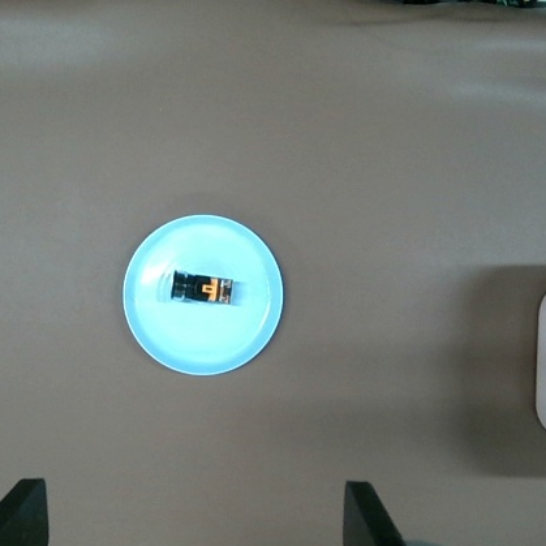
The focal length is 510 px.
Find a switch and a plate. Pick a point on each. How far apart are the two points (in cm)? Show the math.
Switch: pixel (205, 288), depth ≈ 57.0 cm
Plate: pixel (197, 348), depth ≈ 60.3 cm
Gap in the image plane ≈ 7.0 cm
Depth gap = 60.3 - 57.0 = 3.3 cm
Distance = √(gap in the image plane² + depth gap²) = √(7.0² + 3.3²) = 7.7 cm
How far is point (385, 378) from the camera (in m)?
0.608
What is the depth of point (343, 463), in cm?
61.2
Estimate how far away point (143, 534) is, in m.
0.614
